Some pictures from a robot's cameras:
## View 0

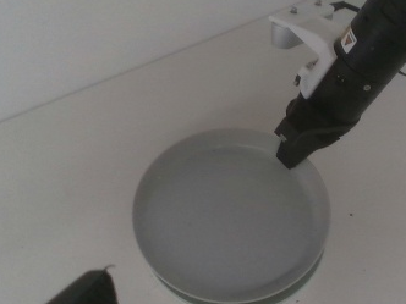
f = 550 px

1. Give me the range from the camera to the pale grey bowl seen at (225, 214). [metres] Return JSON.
{"result_m": 0.575}
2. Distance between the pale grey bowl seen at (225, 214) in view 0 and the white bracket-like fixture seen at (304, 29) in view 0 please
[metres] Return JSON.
{"result_m": 0.211}
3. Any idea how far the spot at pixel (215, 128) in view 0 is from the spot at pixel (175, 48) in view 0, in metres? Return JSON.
{"result_m": 0.156}
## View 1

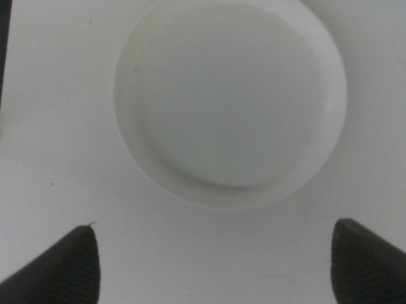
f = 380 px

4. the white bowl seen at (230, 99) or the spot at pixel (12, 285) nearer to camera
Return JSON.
{"result": "spot at pixel (12, 285)"}
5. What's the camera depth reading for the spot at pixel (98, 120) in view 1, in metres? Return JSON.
{"result_m": 0.309}
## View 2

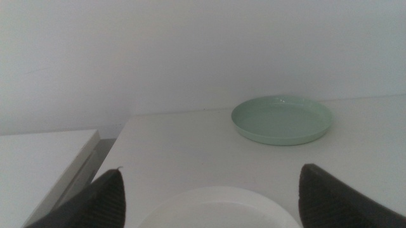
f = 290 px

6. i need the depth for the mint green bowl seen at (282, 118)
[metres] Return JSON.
{"result_m": 0.572}
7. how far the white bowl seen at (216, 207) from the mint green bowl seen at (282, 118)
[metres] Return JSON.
{"result_m": 0.270}
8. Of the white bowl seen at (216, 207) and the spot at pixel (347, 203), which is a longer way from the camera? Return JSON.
{"result": "white bowl seen at (216, 207)"}
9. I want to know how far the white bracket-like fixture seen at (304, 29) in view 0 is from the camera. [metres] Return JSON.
{"result_m": 0.462}
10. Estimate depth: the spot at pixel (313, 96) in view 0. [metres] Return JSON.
{"result_m": 0.466}
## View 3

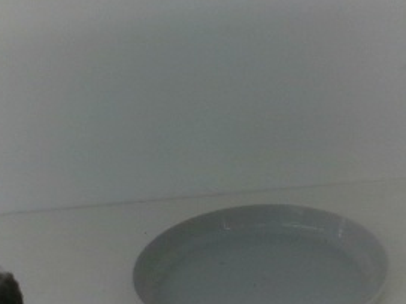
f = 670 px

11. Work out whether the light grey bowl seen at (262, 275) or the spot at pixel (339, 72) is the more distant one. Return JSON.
{"result": "spot at pixel (339, 72)"}
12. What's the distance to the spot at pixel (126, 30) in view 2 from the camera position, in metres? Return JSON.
{"result_m": 0.575}
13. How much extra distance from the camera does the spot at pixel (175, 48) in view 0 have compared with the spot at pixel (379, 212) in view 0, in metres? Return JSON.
{"result_m": 0.186}
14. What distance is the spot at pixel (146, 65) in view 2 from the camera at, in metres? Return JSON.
{"result_m": 0.608}
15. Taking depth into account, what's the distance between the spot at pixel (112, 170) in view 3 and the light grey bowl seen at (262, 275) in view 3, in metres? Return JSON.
{"result_m": 0.203}
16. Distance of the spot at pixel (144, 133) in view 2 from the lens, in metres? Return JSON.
{"result_m": 0.577}
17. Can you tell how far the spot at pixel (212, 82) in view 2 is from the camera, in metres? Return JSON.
{"result_m": 0.624}
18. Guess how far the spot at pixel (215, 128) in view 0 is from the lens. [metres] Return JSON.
{"result_m": 0.682}
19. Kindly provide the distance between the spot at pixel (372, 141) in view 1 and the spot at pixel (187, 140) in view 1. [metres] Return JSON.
{"result_m": 0.151}
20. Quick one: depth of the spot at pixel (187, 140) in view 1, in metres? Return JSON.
{"result_m": 0.310}
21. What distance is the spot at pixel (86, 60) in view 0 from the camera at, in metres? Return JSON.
{"result_m": 0.710}
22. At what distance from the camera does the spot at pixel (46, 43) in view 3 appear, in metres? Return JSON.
{"result_m": 0.601}
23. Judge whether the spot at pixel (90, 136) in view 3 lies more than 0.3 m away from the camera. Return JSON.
{"result": true}
